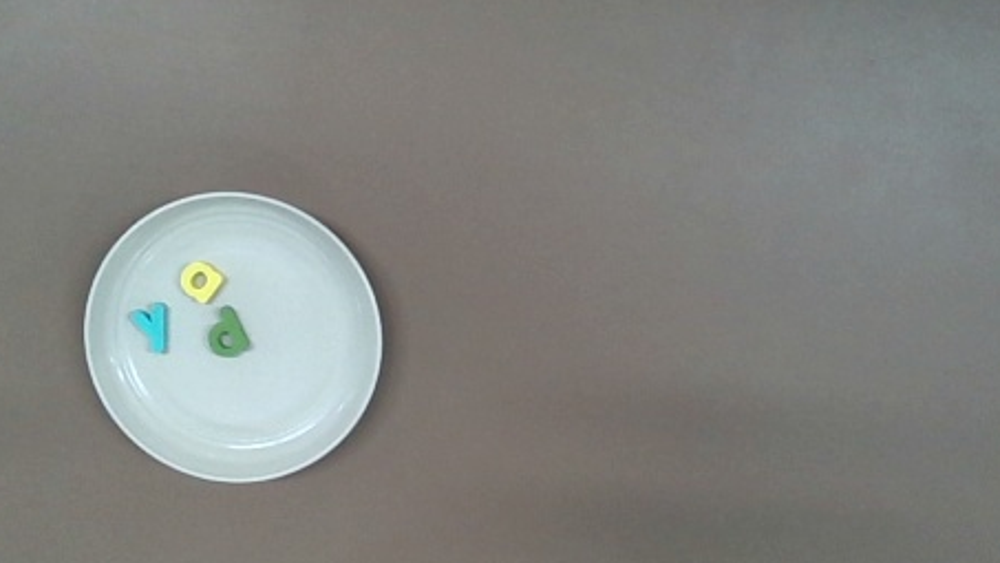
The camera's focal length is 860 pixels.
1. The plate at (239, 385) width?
199mm or so.
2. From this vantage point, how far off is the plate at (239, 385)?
598mm.
